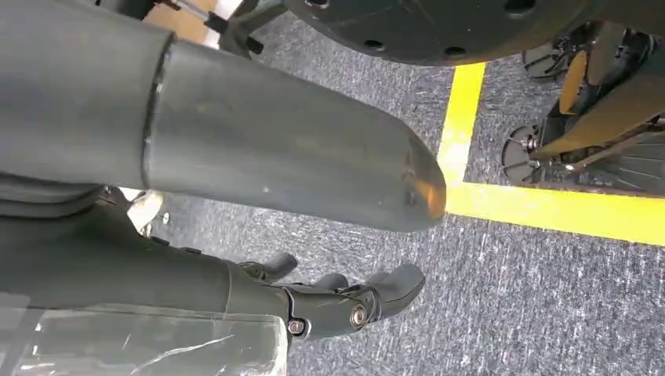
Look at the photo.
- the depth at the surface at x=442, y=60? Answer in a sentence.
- Its depth is about 14.7 centimeters.
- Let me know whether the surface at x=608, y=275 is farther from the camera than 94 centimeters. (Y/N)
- N
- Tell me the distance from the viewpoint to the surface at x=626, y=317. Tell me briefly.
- 45.3 centimeters, roughly.
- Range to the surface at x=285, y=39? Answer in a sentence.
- It's 120.6 centimeters away.
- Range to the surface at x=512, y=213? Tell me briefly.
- Roughly 58.4 centimeters.
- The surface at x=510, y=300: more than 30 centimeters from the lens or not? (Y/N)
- Y
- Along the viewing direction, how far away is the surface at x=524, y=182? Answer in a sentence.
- The camera is 57.0 centimeters from the surface at x=524, y=182.
